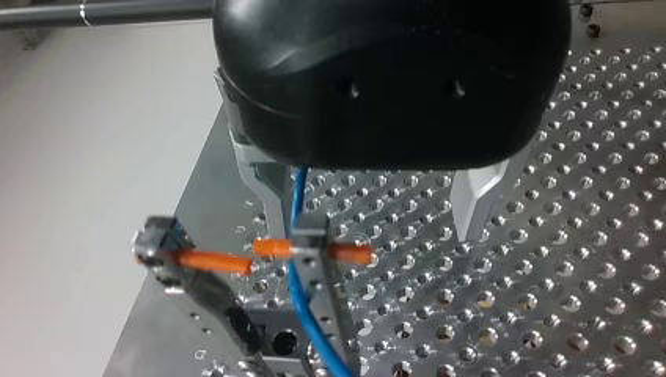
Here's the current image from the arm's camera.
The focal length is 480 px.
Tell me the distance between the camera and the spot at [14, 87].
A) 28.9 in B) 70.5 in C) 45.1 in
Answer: B) 70.5 in
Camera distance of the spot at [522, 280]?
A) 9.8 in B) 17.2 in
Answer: A) 9.8 in
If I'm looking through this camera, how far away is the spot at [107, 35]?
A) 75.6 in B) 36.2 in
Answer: A) 75.6 in
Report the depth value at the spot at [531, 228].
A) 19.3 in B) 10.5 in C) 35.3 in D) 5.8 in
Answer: B) 10.5 in
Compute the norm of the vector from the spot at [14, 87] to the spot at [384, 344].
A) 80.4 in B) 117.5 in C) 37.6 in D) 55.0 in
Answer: A) 80.4 in
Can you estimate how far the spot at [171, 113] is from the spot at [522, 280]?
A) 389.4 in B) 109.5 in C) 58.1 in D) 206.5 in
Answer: C) 58.1 in
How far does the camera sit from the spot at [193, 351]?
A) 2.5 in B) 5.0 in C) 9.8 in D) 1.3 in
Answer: C) 9.8 in
